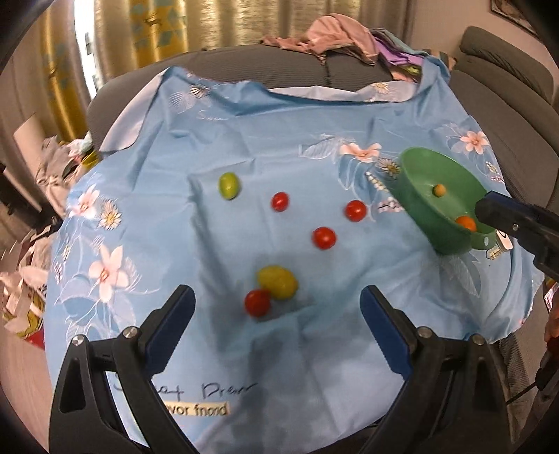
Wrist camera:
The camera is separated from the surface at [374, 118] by 0.49 m.
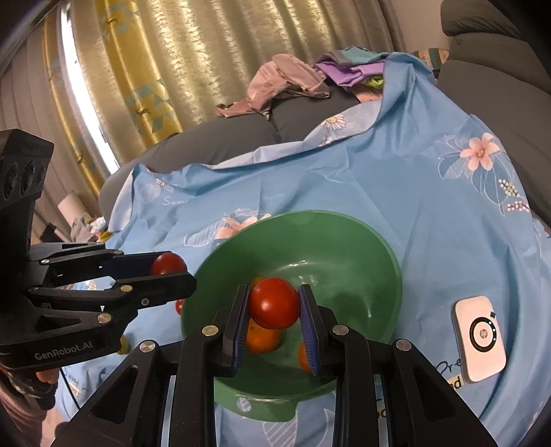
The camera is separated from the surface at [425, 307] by 0.18 m.
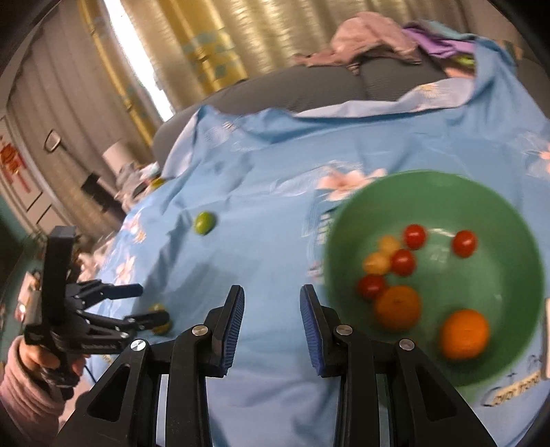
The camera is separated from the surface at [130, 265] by 0.39 m.
